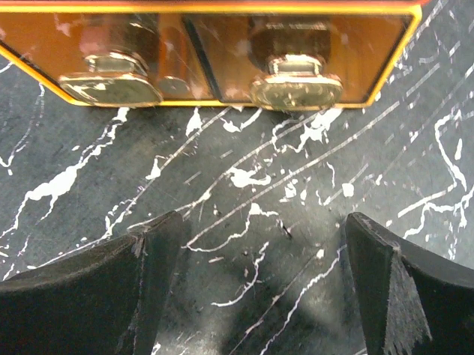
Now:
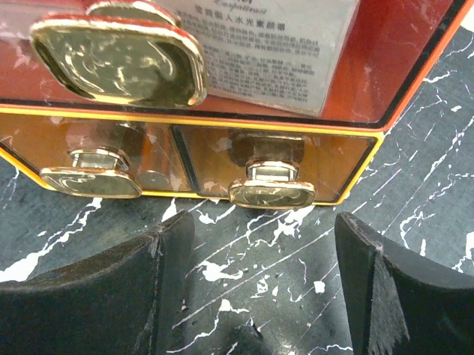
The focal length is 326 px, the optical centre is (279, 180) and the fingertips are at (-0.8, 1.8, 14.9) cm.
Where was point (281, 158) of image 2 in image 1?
[305, 50]
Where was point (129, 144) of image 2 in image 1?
[143, 46]
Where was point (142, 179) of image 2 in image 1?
[162, 87]
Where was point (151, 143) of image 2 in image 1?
[168, 51]
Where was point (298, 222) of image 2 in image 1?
[326, 126]
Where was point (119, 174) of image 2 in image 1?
[137, 77]
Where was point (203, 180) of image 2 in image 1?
[224, 83]
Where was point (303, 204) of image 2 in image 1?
[330, 103]
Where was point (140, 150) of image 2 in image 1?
[154, 50]
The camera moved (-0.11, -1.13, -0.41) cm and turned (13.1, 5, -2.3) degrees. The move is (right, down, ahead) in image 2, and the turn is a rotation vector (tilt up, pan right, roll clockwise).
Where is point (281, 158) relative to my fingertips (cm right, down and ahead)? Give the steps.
Match in image 1: (305, 50)
Lens distortion: small
Without the rotation = (305, 50) rotated by (-13.1, -5, 2.3) degrees = (279, 131)
Parallax in y = 131 - 158 = -27 px
Pixels from centre = 131 - 180 = -49 px
Depth = (focal length · move down - pixels from centre · move ahead) / parallax = (326 · (-1.13) - (-49) · (-0.41)) / (-27) = (-368.38 - 20.09) / (-27) = -388.47 / (-27) = 14.4 cm
Right of the camera = (x - centre x) · depth / focal length = (281 - 279) · 14.4 / 326 = 0.1 cm
Down from the camera = (y - centre y) · depth / focal length = (158 - 180) · 14.4 / 326 = -1.0 cm
Offset = (right, down, depth) - fingertips = (0.1, -1.0, 14.4) - (-0.8, 1.8, 14.9) = (0.9, -2.8, -0.5) cm
If I closed now, would that point be between the fingertips? no
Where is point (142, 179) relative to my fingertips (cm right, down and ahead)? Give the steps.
Match in image 1: (162, 87)
Lens distortion: small
Without the rotation = (162, 87) rotated by (-13.1, -5, 2.3) degrees = (137, 157)
Parallax in y = 157 - 179 = -22 px
Pixels from centre = 157 - 180 = -23 px
Depth = (focal length · move down - pixels from centre · move ahead) / parallax = (326 · (-1.13) - (-23) · (-0.41)) / (-22) = (-368.38 - 9.43) / (-22) = -377.81 / (-22) = 17.2 cm
Right of the camera = (x - centre x) · depth / focal length = (142 - 279) · 17.2 / 326 = -7.2 cm
Down from the camera = (y - centre y) · depth / focal length = (179 - 180) · 17.2 / 326 = -0.1 cm
Offset = (right, down, depth) - fingertips = (-7.2, -0.1, 17.2) - (-0.8, 1.8, 14.9) = (-6.4, -1.9, 2.3) cm
If I closed now, would that point be between the fingertips? no
